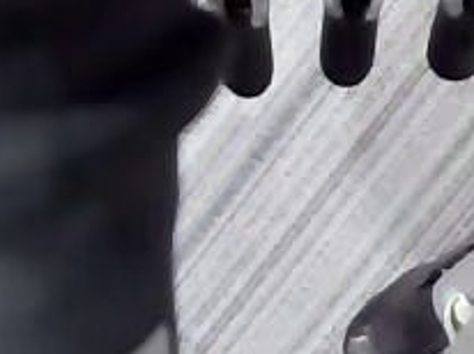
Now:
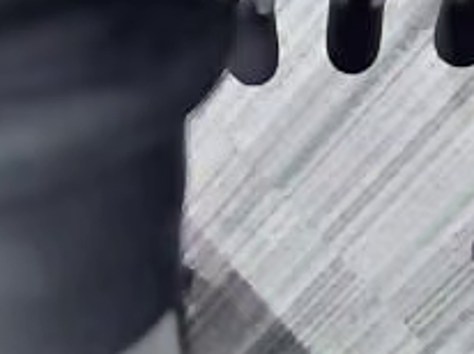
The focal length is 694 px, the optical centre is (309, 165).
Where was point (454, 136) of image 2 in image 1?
[316, 240]
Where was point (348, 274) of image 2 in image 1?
out of view
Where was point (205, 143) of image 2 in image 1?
hidden
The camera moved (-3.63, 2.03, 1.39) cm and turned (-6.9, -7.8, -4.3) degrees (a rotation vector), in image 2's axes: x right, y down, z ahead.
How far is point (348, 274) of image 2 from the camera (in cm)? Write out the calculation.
Same point in image 1: out of view, so can't triangulate
Depth ≈ 63.5 cm
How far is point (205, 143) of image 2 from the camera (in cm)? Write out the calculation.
Same point in image 1: hidden, so can't triangulate
Depth ≈ 68.4 cm
